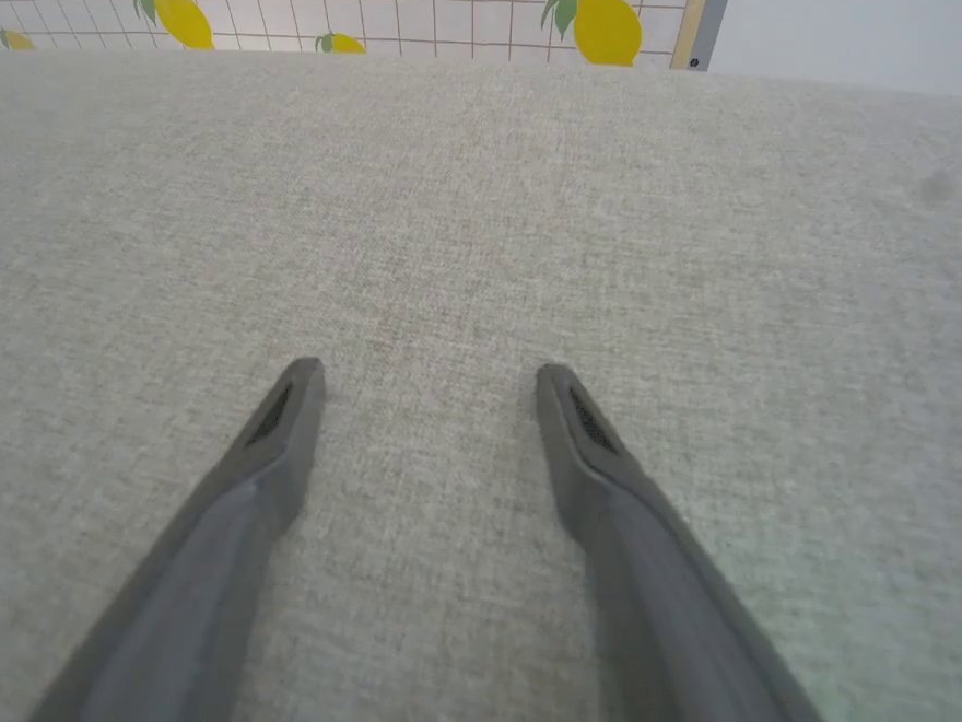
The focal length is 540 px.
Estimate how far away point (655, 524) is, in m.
0.072
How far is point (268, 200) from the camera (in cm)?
15.9
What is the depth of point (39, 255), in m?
0.145
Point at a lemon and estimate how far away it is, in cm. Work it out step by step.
Pixel: (601, 14)
Edge pixels: (547, 1), (639, 47)
Size in the image = √((639 - 547)² + (47 - 1)²) = 103 px
Actual size ≈ 12.3 cm
Distance from the camera = focal length × actual size / size in the image = 540 × 12.3 / 103 = 64.5 cm
